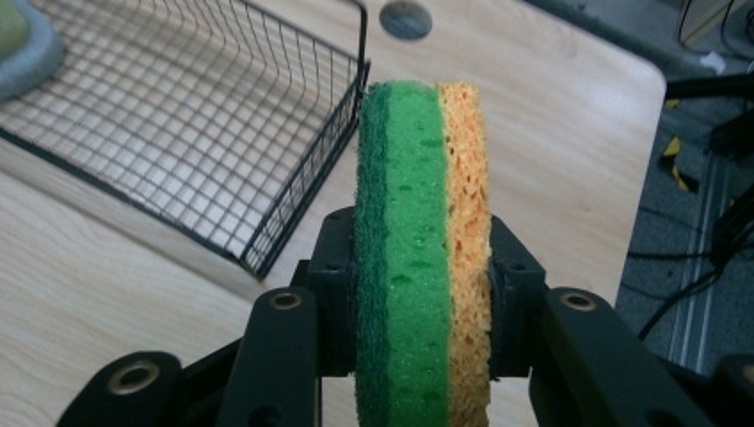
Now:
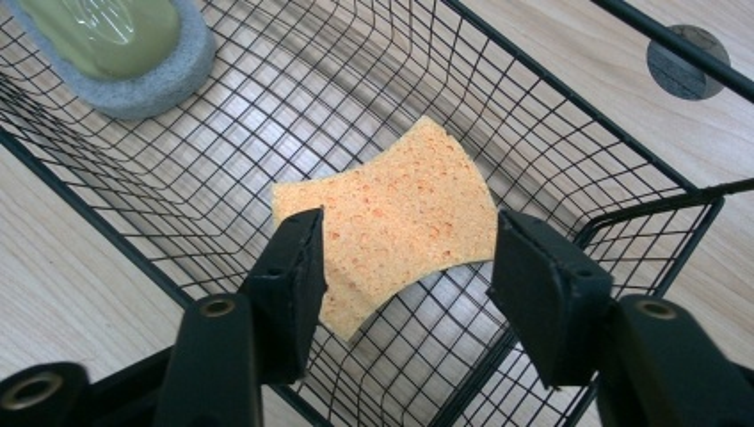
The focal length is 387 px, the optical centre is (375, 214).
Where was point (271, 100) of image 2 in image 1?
[112, 75]
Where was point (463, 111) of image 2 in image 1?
[255, 63]
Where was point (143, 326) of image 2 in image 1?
[20, 241]
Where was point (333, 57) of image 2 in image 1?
[157, 41]
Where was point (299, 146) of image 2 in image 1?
[137, 102]
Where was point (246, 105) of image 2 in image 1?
[92, 81]
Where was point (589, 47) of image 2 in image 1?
[340, 16]
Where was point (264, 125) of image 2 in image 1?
[108, 91]
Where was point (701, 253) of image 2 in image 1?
hidden
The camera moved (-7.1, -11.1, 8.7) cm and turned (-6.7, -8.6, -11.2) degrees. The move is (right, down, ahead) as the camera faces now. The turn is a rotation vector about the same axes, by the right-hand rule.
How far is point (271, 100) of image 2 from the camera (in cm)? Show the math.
Match in image 1: (112, 75)
Lens distortion: small
With the camera's turn undone = (112, 75) rotated by (6.7, 8.6, 11.2) degrees = (212, -7)
Shift in y = -7 − 100 = -107 px
Pixels from centre = -7 − 214 = -221 px
Depth = (focal length × move down − pixels from centre × move ahead) ÷ shift = (387 × (-11.1) − (-221) × 8.7) ÷ (-107) = (-4295.7 − (-1922.7)) ÷ (-107) = -2373 ÷ (-107) = 22.2 cm
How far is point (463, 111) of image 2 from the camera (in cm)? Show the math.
Match in image 1: (255, 63)
Lens distortion: small
With the camera's turn undone = (255, 63) rotated by (6.7, 8.6, 11.2) degrees = (348, -2)
Shift in x = 348 − 463 = -115 px
Pixels from centre = 348 − 375 = -27 px
Depth = (focal length × move right − pixels from centre × move ahead) ÷ shift = (387 × (-7.1) − (-27) × 8.7) ÷ (-115) = (-2747.7 − (-234.9)) ÷ (-115) = -2512.8 ÷ (-115) = 21.9 cm
